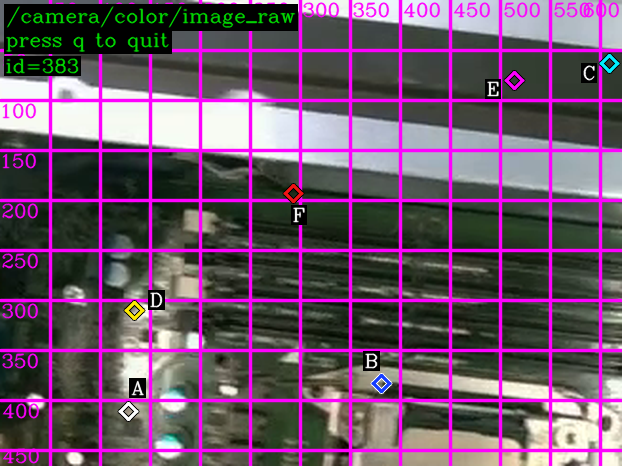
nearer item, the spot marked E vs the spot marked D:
The spot marked E.
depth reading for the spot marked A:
10 inches.
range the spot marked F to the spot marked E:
6 inches.
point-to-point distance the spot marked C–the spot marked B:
7 inches.
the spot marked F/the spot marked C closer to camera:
The spot marked C.
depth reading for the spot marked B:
10 inches.
